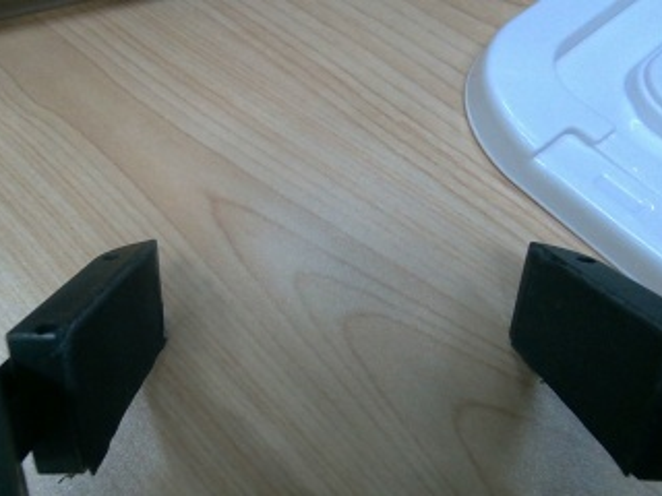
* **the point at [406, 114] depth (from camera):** 13.4 centimetres
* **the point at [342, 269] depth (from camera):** 10.9 centimetres
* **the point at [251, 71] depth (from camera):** 13.9 centimetres
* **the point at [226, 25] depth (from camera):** 14.9 centimetres
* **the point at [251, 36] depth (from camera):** 14.7 centimetres
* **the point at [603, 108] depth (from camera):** 13.0 centimetres
